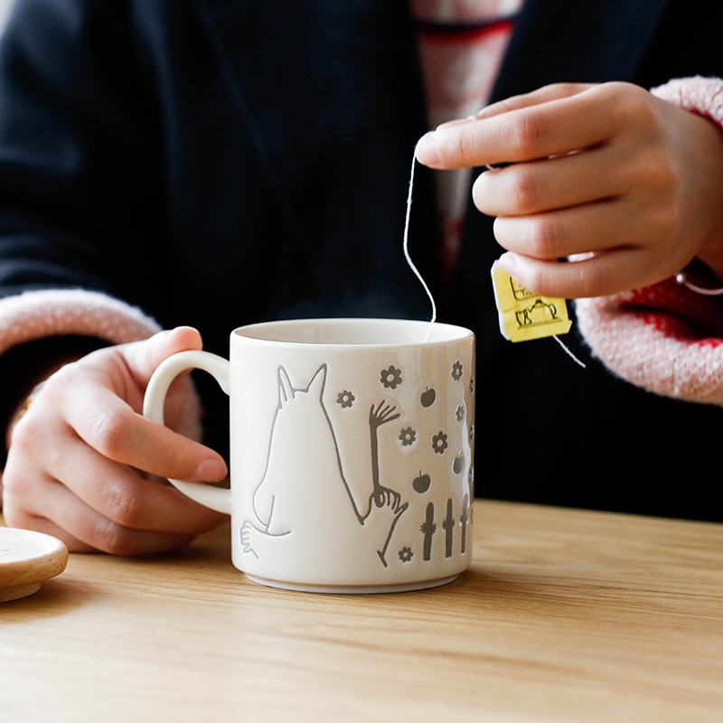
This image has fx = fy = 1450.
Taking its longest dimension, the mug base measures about 7 cm.
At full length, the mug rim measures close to 9 cm.
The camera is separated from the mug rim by 55 cm.
